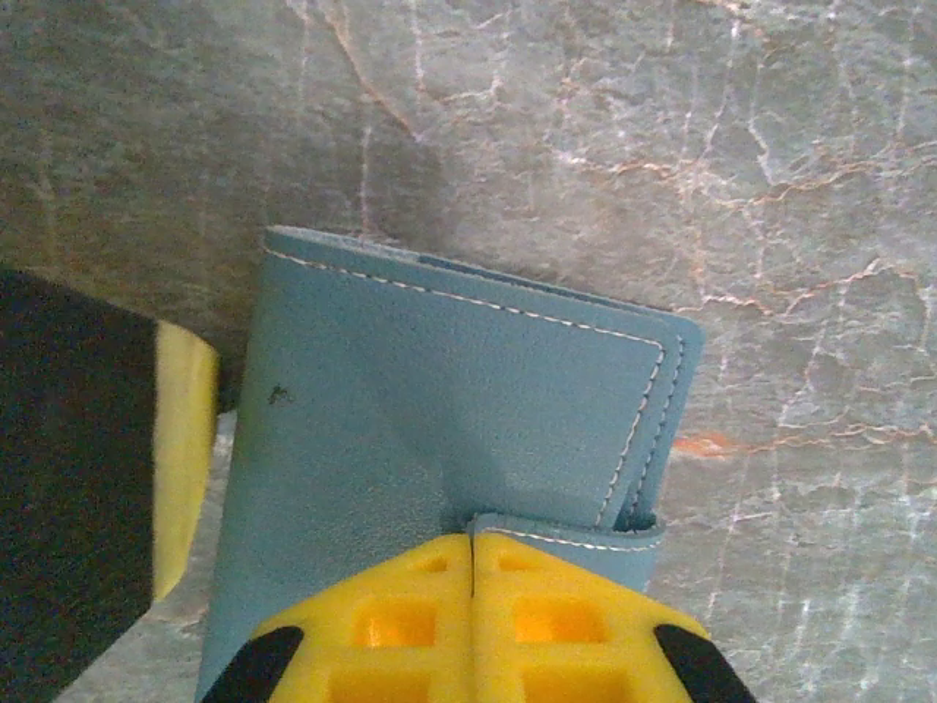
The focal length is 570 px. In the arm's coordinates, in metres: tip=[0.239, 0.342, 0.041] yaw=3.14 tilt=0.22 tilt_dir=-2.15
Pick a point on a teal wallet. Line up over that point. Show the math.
Teal wallet: at (428, 396)
Spot straight below the gripper: (461, 484)
Error right in the image ≈ -0.007 m
Error up in the image ≈ 0.027 m
Image right, in the arm's axes = (cos(yaw), sin(yaw)) = (cos(3.14), sin(3.14)) = (-1.000, 0.002)
Image up, in the arm's axes = (-sin(yaw), cos(yaw)) = (-0.002, -1.000)
Move = error right × image right + error up × image up = -0.007 × (-1.000, 0.002) + 0.027 × (-0.002, -1.000) = (0.007, -0.027) m
Goal = tip + move = (0.239, 0.342) + (0.007, -0.027) = (0.246, 0.315) m
Length of the move = √(0.007² + (-0.027)²) = 0.028 m
Lined up before the move (within 0.02 m)? 0.028 ≥ 0.02, so no
